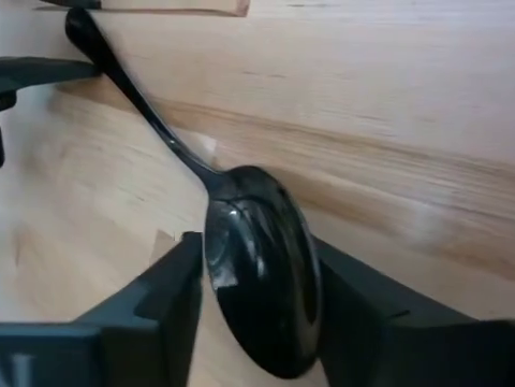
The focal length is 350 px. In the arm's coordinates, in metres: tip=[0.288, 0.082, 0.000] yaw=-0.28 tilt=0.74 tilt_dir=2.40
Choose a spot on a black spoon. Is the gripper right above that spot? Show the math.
Black spoon: pixel (261, 257)
Going straight down, the gripper lands at: (258, 250)
Offset right in the image ≈ 0.013 m
Offset up in the image ≈ 0.004 m
Image right, in the arm's axes = (cos(yaw), sin(yaw)) = (cos(-0.28), sin(-0.28)) = (0.961, -0.276)
Image up, in the arm's axes = (-sin(yaw), cos(yaw)) = (0.276, 0.961)
Move = offset right × image right + offset up × image up = 0.013 × (0.961, -0.276) + 0.004 × (0.276, 0.961) = (0.014, 0.000) m
Goal = tip + move = (0.288, 0.082) + (0.014, 0.000) = (0.302, 0.082) m
Length of the move = √(0.014² + 0.000²) = 0.014 m
Lined up (within 0.02 m)? 0.014 < 0.02, so yes
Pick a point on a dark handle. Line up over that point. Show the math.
Dark handle: pixel (84, 33)
Going straight down, the gripper lands at: (258, 250)
Offset right in the image ≈ -0.108 m
Offset up in the image ≈ 0.094 m
Image right, in the arm's axes = (cos(yaw), sin(yaw)) = (cos(-0.28), sin(-0.28)) = (0.961, -0.276)
Image up, in the arm's axes = (-sin(yaw), cos(yaw)) = (0.276, 0.961)
Move = offset right × image right + offset up × image up = -0.108 × (0.961, -0.276) + 0.094 × (0.276, 0.961) = (-0.078, 0.120) m
Goal = tip + move = (0.288, 0.082) + (-0.078, 0.120) = (0.210, 0.202) m
Length of the move = √((-0.078)² + 0.120²) = 0.143 m
Lined up before the move (within 0.02 m)? 0.143 ≥ 0.02, so no
